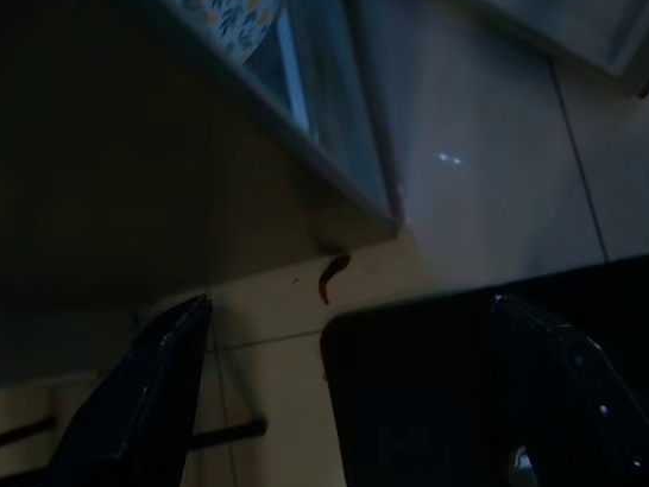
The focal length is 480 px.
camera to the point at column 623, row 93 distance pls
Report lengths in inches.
Roughly 21.3 inches.
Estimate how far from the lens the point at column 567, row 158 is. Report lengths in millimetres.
Roughly 563 millimetres.
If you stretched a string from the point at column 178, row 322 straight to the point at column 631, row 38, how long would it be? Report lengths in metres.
Roughly 0.508 metres.
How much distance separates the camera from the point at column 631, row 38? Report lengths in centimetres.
Roughly 43.9 centimetres.
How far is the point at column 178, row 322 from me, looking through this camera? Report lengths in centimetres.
Roughly 9.1 centimetres.
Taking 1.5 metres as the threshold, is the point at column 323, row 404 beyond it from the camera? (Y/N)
N.
